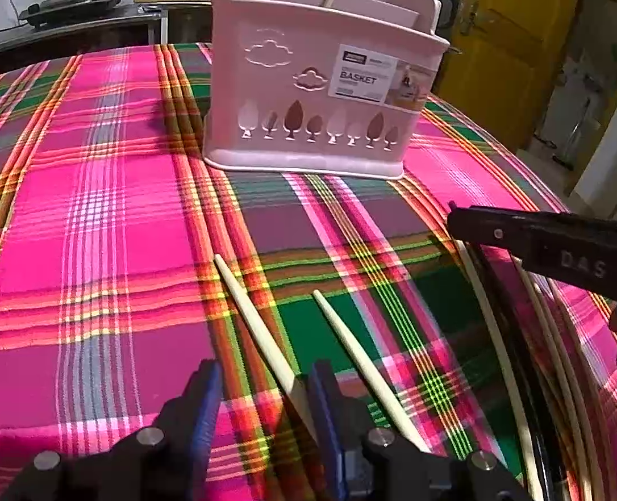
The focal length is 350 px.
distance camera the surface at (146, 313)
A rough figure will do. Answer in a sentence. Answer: From the viewpoint of this photo, the surface at (146, 313) is 5 inches away.
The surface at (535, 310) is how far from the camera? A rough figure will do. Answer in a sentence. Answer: The distance from the camera to the surface at (535, 310) is 7 inches.
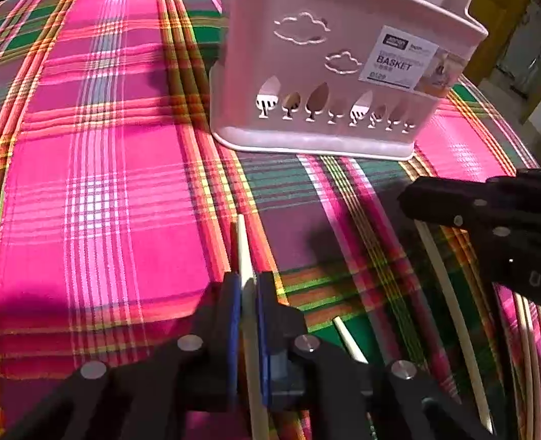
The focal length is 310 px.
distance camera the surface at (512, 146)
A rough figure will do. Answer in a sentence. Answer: From the viewpoint of this photo, the surface at (512, 146) is 11 inches away.
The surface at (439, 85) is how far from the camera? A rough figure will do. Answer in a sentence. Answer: The distance from the camera to the surface at (439, 85) is 6 inches.
